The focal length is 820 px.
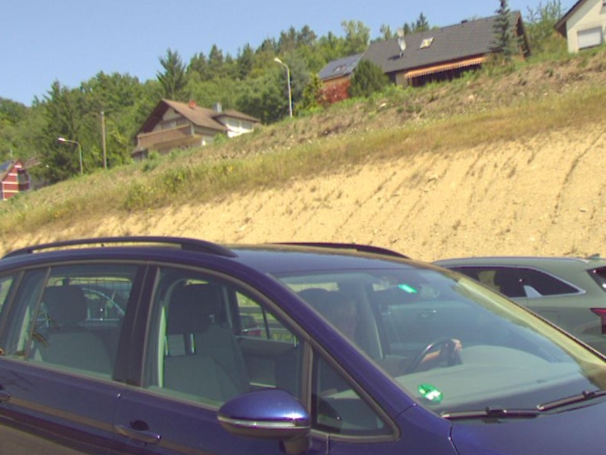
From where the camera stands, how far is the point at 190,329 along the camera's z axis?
454 cm

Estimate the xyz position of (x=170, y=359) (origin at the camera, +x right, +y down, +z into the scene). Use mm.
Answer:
(-847, 833, 5291)

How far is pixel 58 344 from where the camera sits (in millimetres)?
4194

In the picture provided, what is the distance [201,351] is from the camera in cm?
437

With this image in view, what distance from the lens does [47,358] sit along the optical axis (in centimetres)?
499

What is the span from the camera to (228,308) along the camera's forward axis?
15.5 ft

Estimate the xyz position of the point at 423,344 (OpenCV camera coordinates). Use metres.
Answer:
(0.59, 0.56, 3.98)

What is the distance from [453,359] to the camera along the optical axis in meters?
3.88

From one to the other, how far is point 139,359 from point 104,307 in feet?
7.07

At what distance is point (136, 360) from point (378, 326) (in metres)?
1.99

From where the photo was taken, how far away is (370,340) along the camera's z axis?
4005 millimetres

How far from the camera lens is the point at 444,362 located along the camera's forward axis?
12.8ft

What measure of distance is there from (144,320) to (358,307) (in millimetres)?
1304

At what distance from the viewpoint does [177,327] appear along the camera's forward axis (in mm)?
4474

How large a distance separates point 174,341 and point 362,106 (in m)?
43.7

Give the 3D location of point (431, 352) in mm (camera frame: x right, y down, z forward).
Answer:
(632, 588, 3954)
